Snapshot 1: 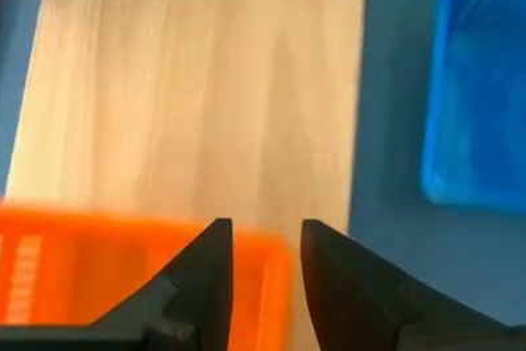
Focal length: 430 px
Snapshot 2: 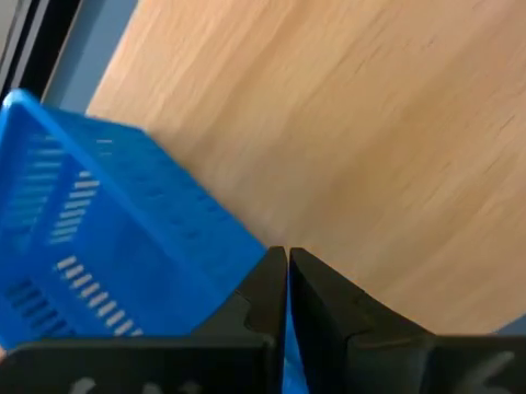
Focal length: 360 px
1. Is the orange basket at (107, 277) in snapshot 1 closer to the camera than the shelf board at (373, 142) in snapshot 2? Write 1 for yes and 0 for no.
0
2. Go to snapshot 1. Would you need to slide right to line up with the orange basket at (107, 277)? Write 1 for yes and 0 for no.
0
